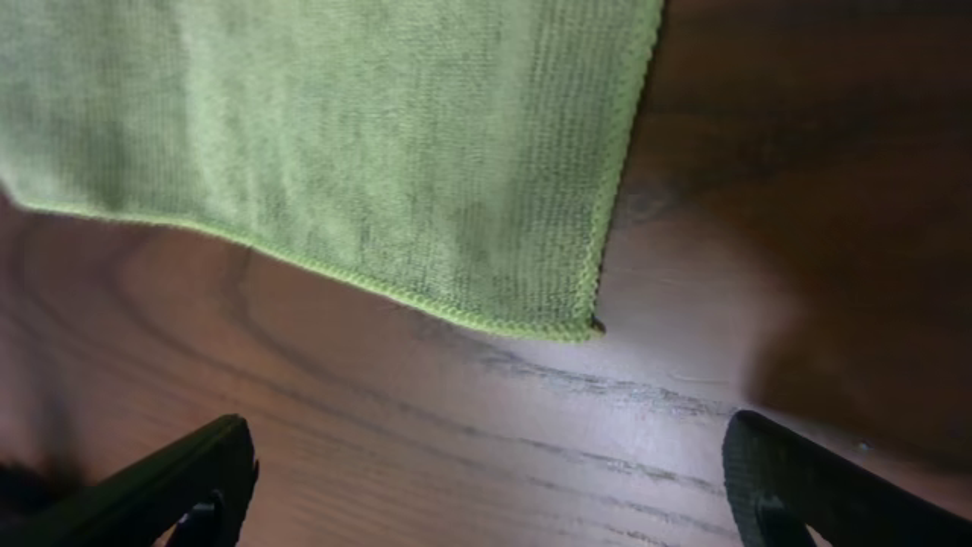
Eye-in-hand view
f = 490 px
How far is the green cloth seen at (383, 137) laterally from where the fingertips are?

2.6cm left

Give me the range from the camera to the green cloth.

13.1cm

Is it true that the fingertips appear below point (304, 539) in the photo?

no

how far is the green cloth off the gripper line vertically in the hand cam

4.9cm up

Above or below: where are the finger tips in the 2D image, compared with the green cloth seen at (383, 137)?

below

